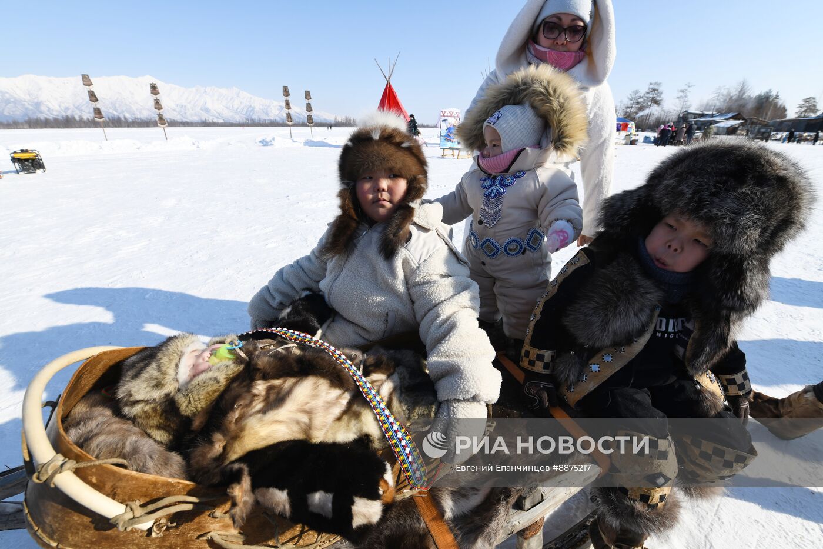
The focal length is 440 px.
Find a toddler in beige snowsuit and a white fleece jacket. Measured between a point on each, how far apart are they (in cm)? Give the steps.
Toddler in beige snowsuit: at (518, 190), depth ≈ 123.5 cm
White fleece jacket: at (399, 305), depth ≈ 105.0 cm
Gap across the image ≈ 45.2 cm
Depth gap = 123.5 - 105.0 = 18.5 cm
Straight-line distance = sqrt(gap across the image^2 + depth gap^2) = sqrt(45.2^2 + 18.5^2) = 48.8 cm
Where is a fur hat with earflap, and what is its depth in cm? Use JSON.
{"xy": [733, 222], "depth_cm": 85.2}
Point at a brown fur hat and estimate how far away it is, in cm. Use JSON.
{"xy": [378, 155], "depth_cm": 104.1}
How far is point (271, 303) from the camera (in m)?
1.232
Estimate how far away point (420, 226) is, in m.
1.057
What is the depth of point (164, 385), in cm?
80.7
